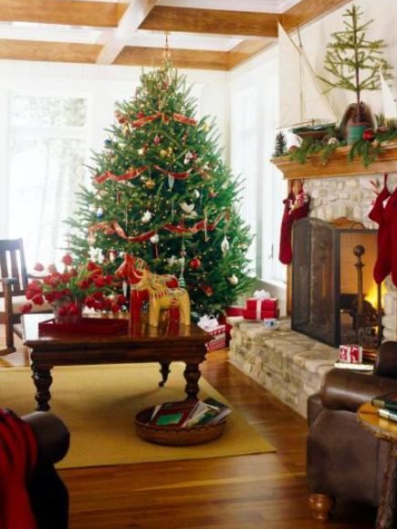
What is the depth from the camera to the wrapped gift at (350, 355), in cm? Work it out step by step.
Opposite edges: (338, 354), (362, 354)
Real size across the line of sight ~ 14.1 cm
Apparent size = 362 - 338 = 24 px
Focal length ~ 790 px
Depth = focal length * real size / apparent size = 790 * 14.1 / 24 = 464.1 cm
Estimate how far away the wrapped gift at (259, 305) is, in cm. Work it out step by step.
Opposite edges: (243, 309), (278, 309)
Real size across the line of sight ~ 29.4 cm
Apparent size = 278 - 243 = 35 px
Depth = focal length * real size / apparent size = 790 * 29.4 / 35 = 663.6 cm
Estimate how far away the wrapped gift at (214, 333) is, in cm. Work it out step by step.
Opposite edges: (211, 315), (211, 352)
Real size across the line of sight ~ 33.8 cm
Apparent size = 352 - 315 = 37 px
Depth = focal length * real size / apparent size = 790 * 33.8 / 37 = 721.7 cm
